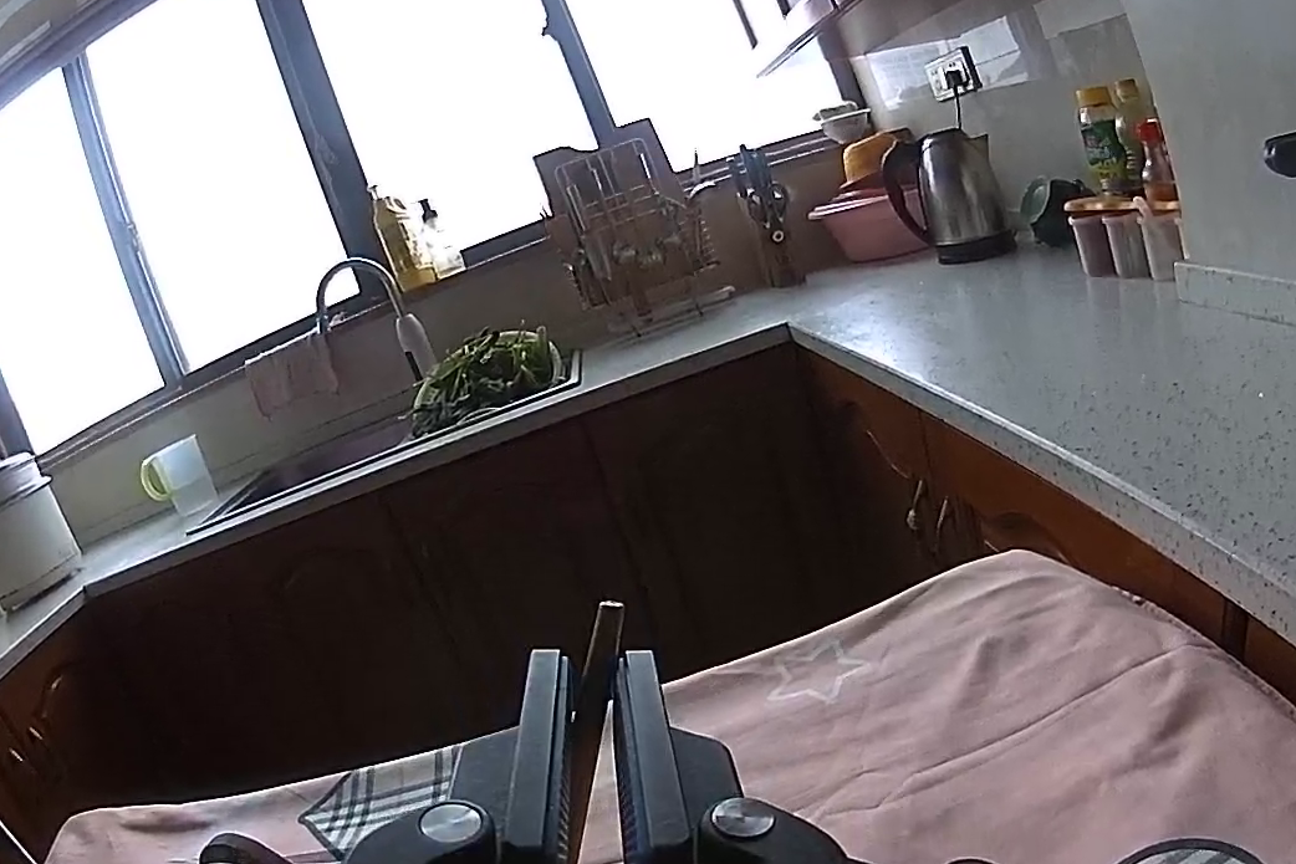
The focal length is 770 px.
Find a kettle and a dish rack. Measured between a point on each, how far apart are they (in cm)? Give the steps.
Kettle: pixel (969, 224), depth ≈ 111.0 cm
Dish rack: pixel (629, 235), depth ≈ 147.8 cm
Gap across the image ≈ 55.1 cm
Depth gap = 147.8 − 111.0 = 36.8 cm
Straight-line distance = √(gap across the image² + depth gap²) = √(55.1² + 36.8²) = 66.3 cm
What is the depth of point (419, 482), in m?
1.238
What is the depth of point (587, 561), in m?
1.278
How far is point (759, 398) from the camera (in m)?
1.193
